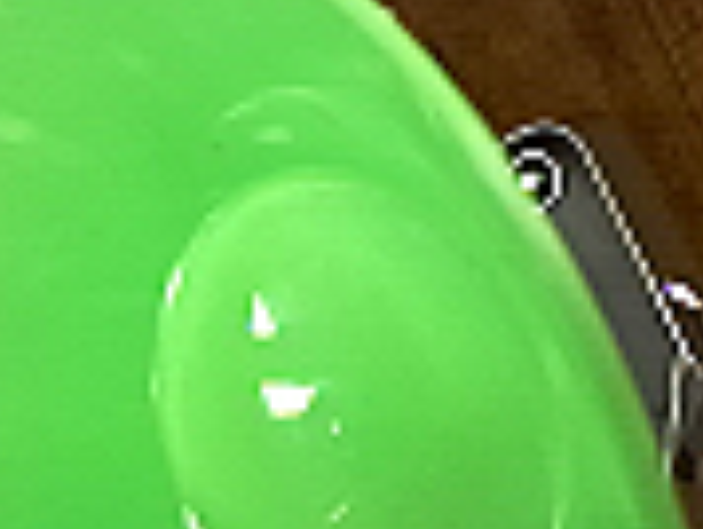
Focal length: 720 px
**How far from the camera would you say the bright green bowl located at (185, 319) is?**
19.7 cm

**Is the point at (3, 485) less than 37 cm from the camera?**
yes

**How much farther from the camera is the point at (82, 19) than the point at (430, 114)?**
5.1 cm

**What is the Euclidean distance between the point at (82, 19) and the point at (469, 398)?**
11.4 cm

**What's the distance to the point at (517, 319) from the camera position?**
15.1 cm

